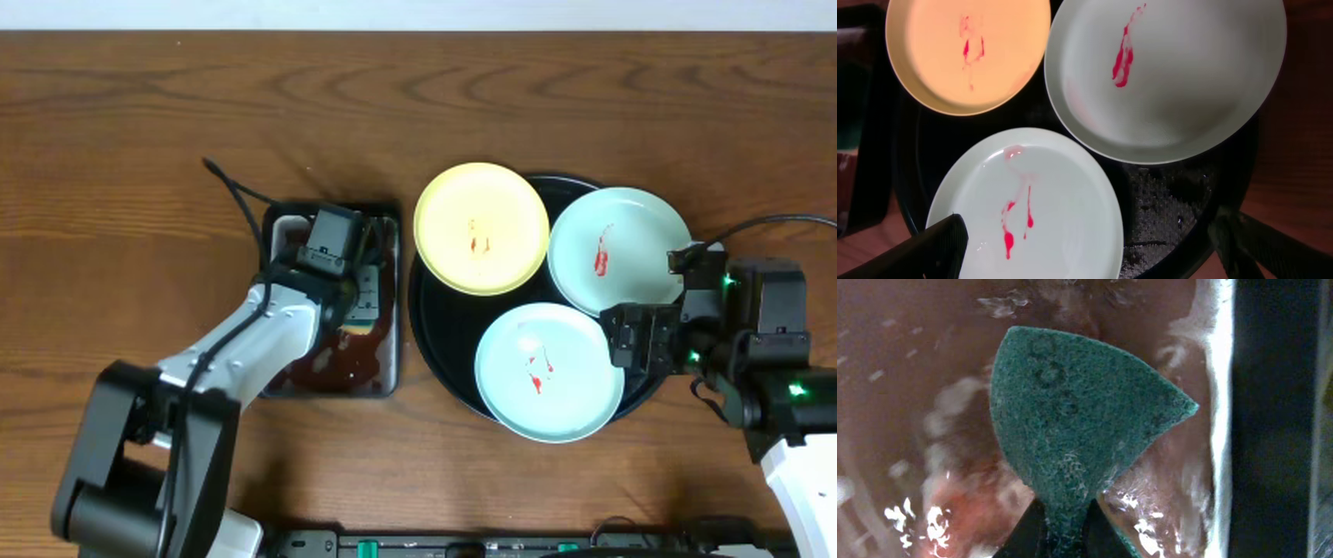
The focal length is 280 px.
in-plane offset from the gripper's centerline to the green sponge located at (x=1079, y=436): right by 5 millimetres and up by 31 millimetres
